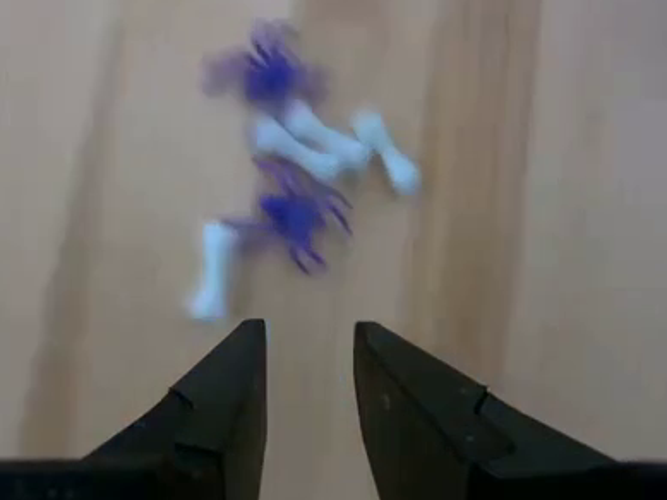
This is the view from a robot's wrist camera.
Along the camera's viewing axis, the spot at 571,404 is 0.17 metres out.
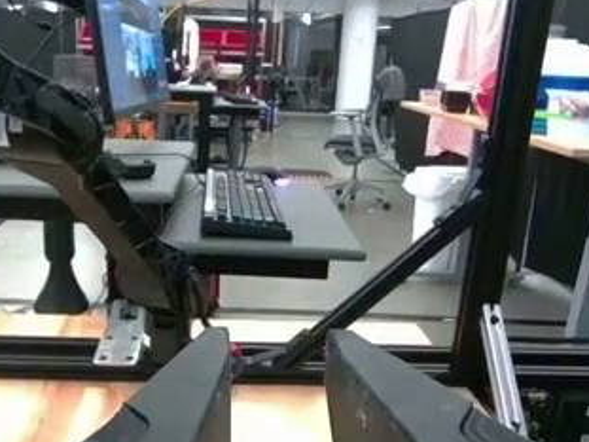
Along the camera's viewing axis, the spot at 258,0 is 4.51 metres out.
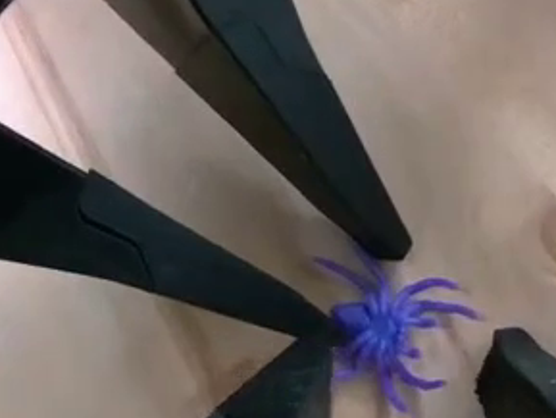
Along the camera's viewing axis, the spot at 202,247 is 0.11 metres out.
